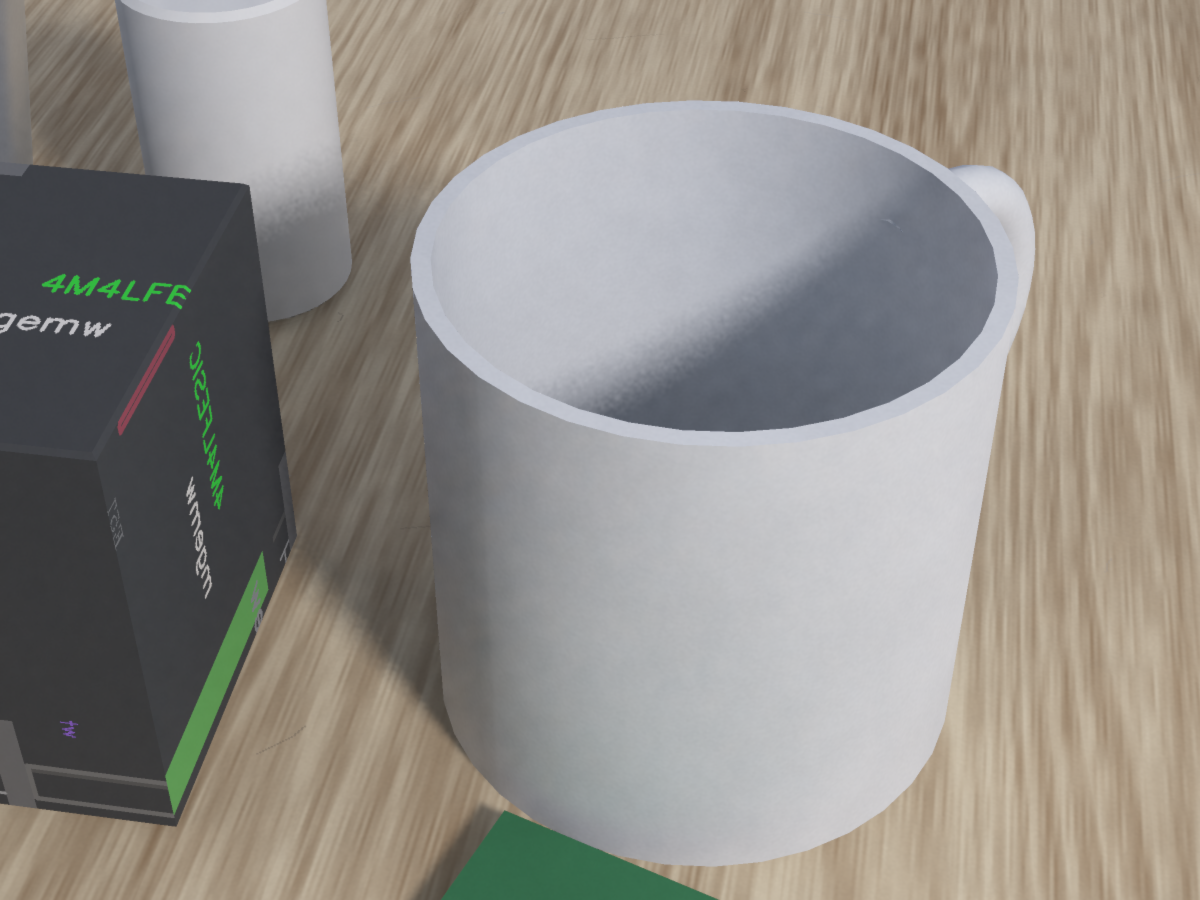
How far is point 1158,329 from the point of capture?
0.422 m

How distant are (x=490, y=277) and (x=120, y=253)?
0.060m

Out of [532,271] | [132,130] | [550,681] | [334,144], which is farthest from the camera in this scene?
[132,130]

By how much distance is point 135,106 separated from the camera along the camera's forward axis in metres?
0.400

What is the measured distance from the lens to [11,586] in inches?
11.21

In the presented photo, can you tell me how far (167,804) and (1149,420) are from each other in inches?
8.34

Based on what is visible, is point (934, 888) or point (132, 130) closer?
point (934, 888)

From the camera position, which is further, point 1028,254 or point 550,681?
point 1028,254

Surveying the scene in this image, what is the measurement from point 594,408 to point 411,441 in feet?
0.171

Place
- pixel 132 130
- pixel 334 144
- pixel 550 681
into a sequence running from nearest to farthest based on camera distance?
pixel 550 681 < pixel 334 144 < pixel 132 130

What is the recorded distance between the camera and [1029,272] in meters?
0.349

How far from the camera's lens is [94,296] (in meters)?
0.294

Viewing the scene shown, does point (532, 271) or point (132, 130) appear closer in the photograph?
point (532, 271)

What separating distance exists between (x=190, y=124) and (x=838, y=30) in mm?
207

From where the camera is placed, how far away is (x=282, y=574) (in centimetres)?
36.3

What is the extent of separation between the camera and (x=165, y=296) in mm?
294

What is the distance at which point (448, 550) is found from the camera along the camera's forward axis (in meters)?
0.301

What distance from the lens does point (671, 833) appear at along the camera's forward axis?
0.306 m

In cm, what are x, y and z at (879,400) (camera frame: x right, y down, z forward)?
(4.9, -0.9, 34.1)

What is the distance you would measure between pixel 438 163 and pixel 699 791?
221mm

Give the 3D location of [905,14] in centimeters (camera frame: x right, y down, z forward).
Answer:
(8.4, -12.0, 53.4)

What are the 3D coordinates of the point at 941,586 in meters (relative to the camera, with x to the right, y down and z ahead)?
(0.052, 0.021, 0.294)

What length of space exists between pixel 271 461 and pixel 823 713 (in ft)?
0.376
